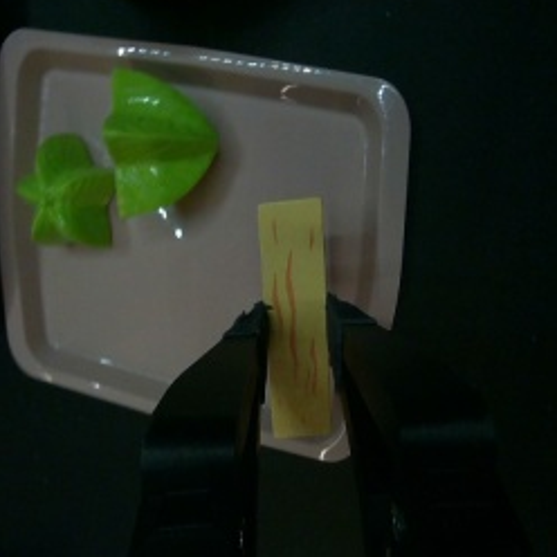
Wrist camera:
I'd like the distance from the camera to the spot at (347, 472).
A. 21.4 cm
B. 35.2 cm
A
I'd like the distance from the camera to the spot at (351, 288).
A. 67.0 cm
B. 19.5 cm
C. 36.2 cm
B
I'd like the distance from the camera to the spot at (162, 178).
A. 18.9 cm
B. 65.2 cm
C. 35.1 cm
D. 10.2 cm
A
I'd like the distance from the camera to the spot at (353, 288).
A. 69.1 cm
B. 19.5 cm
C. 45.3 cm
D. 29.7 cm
B
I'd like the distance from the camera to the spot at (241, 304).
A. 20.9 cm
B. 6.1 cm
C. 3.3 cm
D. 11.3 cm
A
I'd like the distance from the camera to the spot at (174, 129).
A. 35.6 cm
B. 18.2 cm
B
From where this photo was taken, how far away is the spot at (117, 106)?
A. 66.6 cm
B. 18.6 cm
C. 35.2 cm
B
